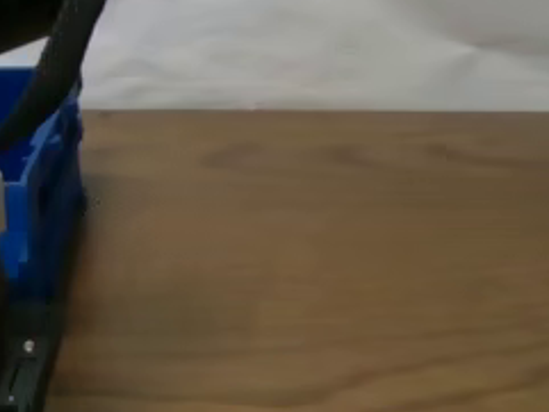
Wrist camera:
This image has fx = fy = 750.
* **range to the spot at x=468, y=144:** 572 millimetres.
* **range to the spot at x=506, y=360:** 359 millimetres.
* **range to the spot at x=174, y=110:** 604 millimetres.
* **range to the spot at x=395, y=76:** 599 millimetres.
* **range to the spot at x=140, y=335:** 363 millimetres.
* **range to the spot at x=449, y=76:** 603 millimetres.
